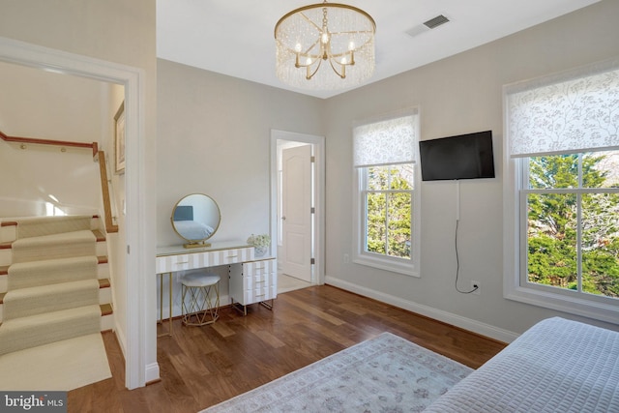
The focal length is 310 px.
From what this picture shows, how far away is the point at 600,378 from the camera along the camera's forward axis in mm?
1145

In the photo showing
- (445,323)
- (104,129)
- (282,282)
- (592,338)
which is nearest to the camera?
(592,338)

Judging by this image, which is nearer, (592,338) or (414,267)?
(592,338)

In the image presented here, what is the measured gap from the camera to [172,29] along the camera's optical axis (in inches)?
106

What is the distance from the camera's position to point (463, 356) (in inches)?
102

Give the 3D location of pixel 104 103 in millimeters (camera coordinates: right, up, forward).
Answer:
(-2488, 1259, 3801)

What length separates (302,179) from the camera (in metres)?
4.82

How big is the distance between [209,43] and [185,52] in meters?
0.36

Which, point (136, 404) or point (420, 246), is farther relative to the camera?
point (420, 246)

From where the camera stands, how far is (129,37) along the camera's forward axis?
2.04 metres

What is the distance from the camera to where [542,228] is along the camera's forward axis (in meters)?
2.67

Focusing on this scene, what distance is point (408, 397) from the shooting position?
2.06 m

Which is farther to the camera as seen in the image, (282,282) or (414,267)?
(282,282)

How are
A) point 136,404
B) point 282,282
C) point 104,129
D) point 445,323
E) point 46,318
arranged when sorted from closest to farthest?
point 136,404 < point 46,318 < point 445,323 < point 104,129 < point 282,282

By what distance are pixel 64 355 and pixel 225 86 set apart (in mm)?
3025

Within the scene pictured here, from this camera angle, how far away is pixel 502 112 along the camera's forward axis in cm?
278

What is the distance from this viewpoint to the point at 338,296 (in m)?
4.13

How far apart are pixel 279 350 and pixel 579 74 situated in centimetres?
323

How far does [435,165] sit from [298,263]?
2620 millimetres

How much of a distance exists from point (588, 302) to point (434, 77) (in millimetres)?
2425

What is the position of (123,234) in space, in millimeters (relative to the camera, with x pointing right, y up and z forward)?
(-1460, -220, 2451)

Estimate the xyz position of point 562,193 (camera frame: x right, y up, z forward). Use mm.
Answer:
(2064, 103, 2551)

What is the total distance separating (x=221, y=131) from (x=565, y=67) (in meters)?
3.29
